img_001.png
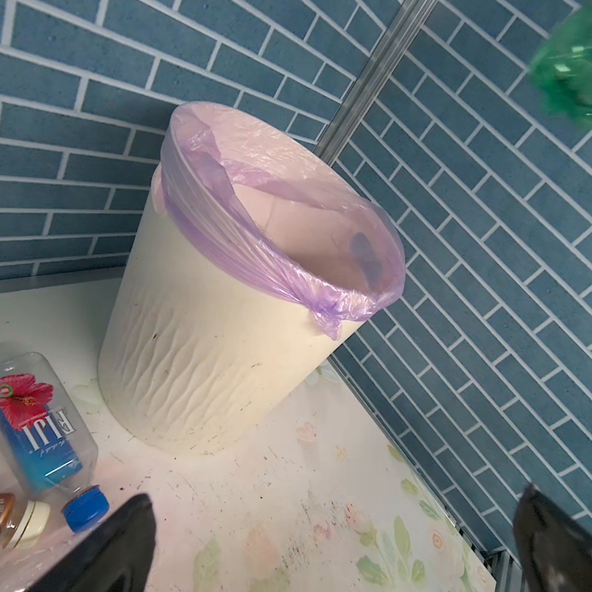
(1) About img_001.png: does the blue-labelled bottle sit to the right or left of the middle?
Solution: left
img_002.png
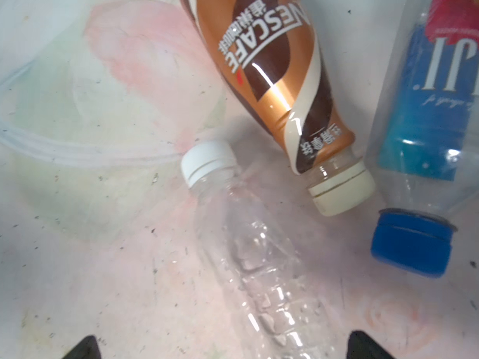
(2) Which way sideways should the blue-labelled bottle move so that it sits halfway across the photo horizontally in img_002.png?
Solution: left
